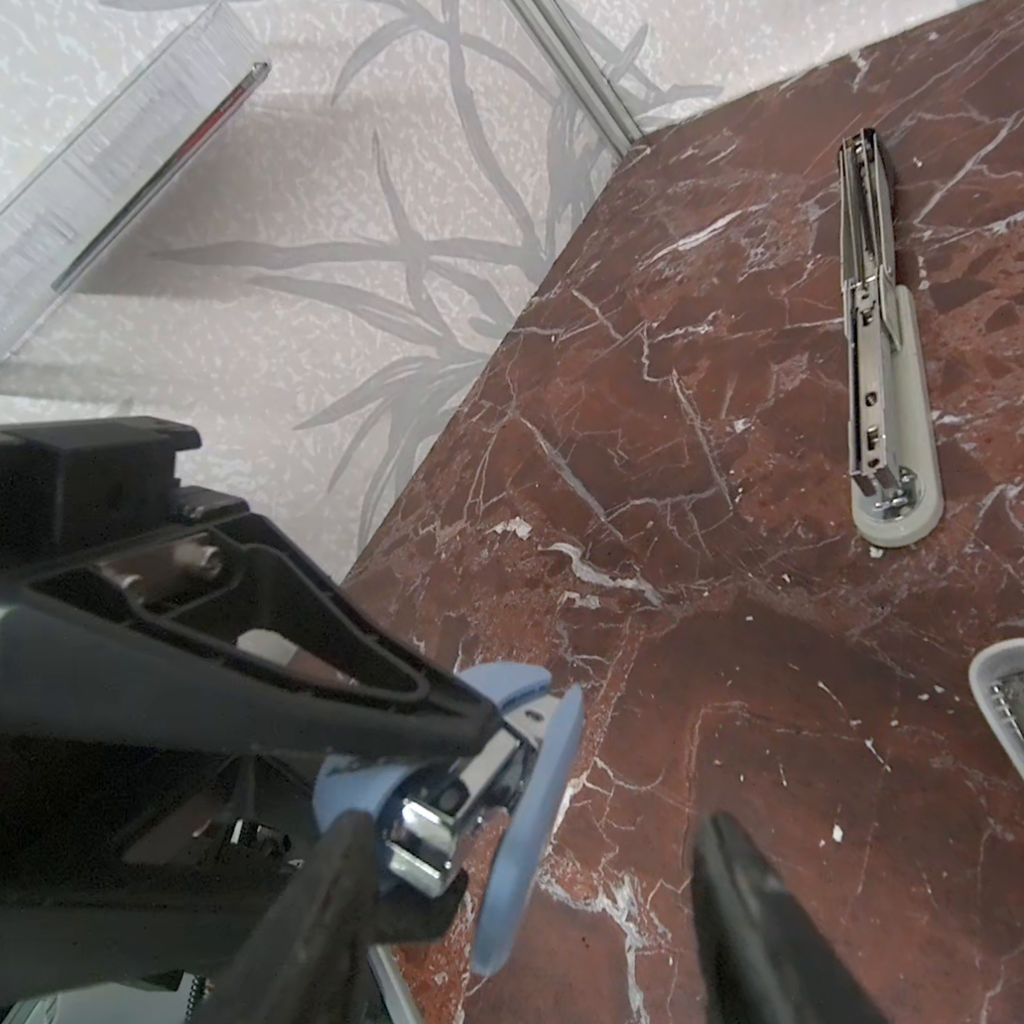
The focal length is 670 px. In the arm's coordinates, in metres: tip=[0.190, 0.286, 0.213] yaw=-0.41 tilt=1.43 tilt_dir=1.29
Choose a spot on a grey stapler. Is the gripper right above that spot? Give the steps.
Grey stapler: at (879, 395)
Where the gripper would land: below the image
Offset right in the image ≈ 0.078 m
Offset up in the image ≈ 0.224 m
Image right, in the arm's axes = (cos(yaw), sin(yaw)) = (cos(-0.41), sin(-0.41)) = (0.917, -0.399)
Image up, in the arm's axes = (-sin(yaw), cos(yaw)) = (0.399, 0.917)
Move = offset right × image right + offset up × image up = 0.078 × (0.917, -0.399) + 0.224 × (0.399, 0.917) = (0.161, 0.174) m
New position = tip + move = (0.190, 0.286) + (0.161, 0.174) = (0.351, 0.460) m
Distance to move = √(0.161² + 0.174²) = 0.237 m
Lined up (within 0.02 m)? 0.237 ≥ 0.02, so no
